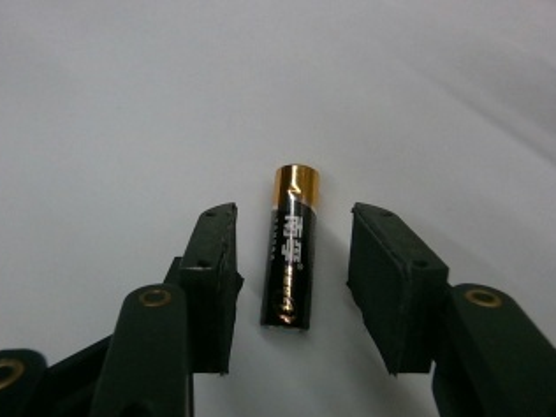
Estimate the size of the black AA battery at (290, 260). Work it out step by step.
True size ≈ 5.0 cm
Opposite edges: (284, 326), (301, 165)
Size in pixels = √((301 - 284)² + (326 - 165)²) = 162 px
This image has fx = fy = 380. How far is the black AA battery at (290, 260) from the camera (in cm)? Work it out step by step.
Depth = focal length × true size / size in pixels = 380 × 5.0 / 162 = 11.7 cm
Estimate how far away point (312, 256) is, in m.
0.115
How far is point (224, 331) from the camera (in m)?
0.077
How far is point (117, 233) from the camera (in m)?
0.131
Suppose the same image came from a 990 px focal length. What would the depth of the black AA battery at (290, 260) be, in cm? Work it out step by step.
Depth = focal length × true size / size in pixels = 990 × 5.0 / 162 = 30.6 cm
